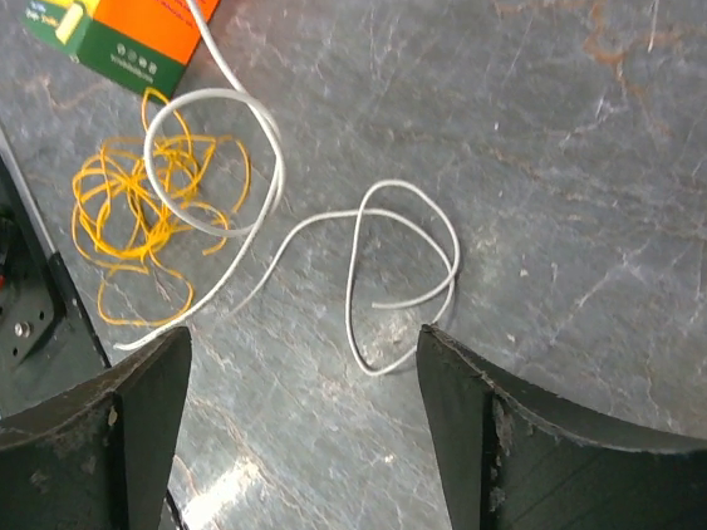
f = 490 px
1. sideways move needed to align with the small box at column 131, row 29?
Left by 0.094 m
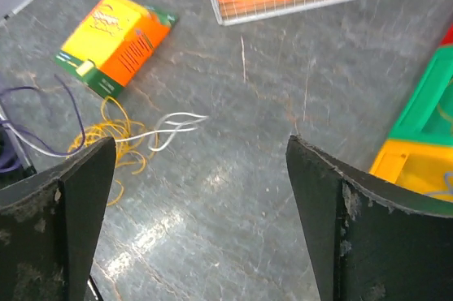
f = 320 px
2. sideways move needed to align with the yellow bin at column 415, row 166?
Right by 0.202 m
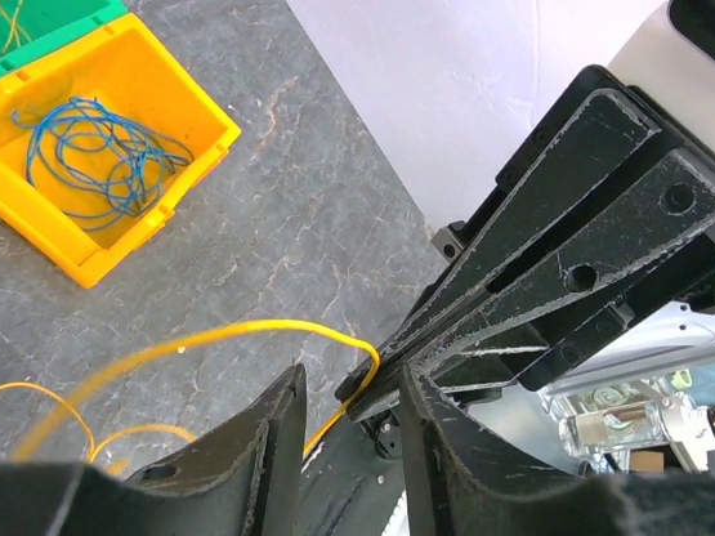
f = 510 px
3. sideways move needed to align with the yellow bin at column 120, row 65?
Left by 0.191 m
